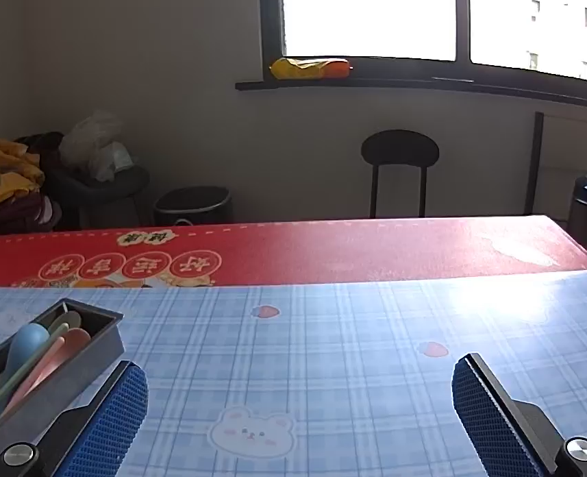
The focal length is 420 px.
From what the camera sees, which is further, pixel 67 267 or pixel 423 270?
pixel 67 267

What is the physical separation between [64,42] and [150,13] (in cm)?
33.1

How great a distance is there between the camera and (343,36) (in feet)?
4.43

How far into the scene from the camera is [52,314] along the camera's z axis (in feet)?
1.28

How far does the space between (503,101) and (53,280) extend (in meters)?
1.41

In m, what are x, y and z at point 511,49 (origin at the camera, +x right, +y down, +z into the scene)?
(0.825, -0.723, 1.340)

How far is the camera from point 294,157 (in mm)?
1366

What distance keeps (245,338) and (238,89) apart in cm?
104.6

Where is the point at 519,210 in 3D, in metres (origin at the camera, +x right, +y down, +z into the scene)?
(0.844, -0.113, 1.425)

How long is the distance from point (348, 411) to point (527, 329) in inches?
8.71

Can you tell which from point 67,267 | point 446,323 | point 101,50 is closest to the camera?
point 446,323

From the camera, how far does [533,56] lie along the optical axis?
4.409 feet

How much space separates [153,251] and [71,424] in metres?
0.56

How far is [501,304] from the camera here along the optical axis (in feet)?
1.44

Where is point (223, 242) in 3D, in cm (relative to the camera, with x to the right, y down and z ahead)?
(-10.4, 0.6, 62.9)

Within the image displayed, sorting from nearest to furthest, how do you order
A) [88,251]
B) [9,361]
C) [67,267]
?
[9,361], [67,267], [88,251]

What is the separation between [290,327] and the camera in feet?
1.40

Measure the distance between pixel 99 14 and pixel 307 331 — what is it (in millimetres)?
1326

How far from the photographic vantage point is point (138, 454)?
0.28 m

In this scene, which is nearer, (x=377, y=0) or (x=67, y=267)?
(x=67, y=267)

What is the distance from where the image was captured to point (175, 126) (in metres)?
1.33

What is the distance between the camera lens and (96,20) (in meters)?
1.19

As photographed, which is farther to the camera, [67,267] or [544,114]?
[544,114]
